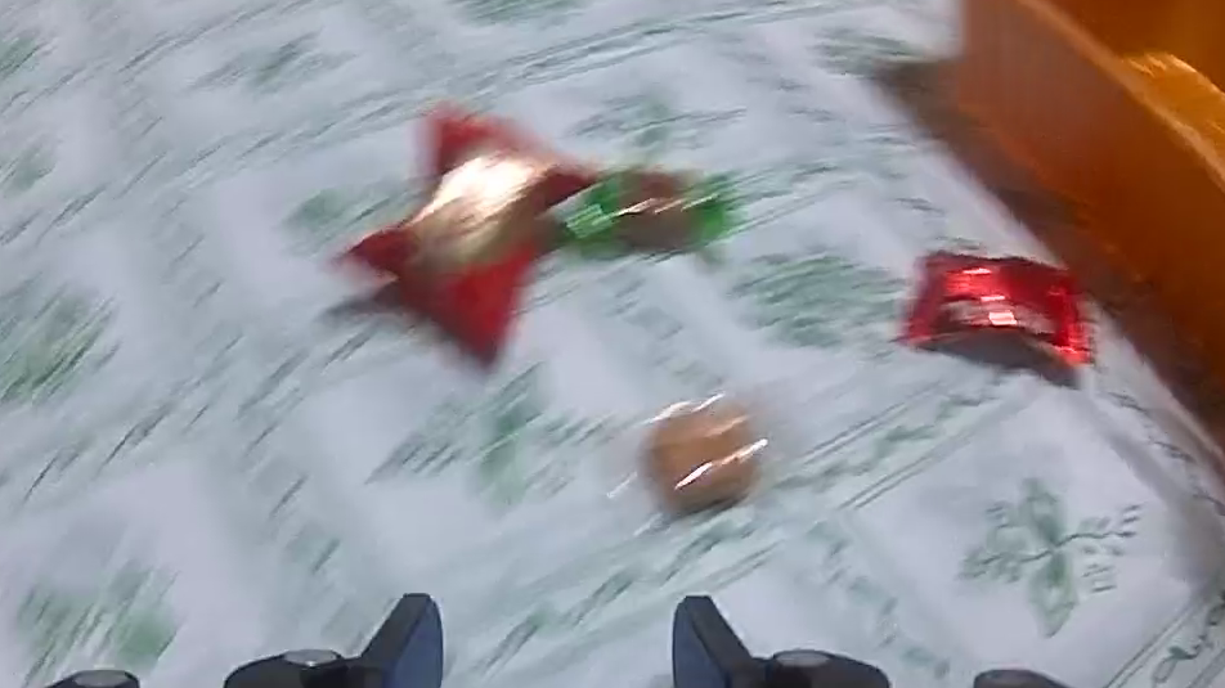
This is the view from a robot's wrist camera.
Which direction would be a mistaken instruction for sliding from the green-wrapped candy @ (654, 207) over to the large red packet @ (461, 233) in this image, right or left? right
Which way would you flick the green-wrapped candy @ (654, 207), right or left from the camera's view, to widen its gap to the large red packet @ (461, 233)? right
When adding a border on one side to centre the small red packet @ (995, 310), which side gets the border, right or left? right
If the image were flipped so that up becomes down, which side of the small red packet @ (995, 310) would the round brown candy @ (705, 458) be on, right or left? left
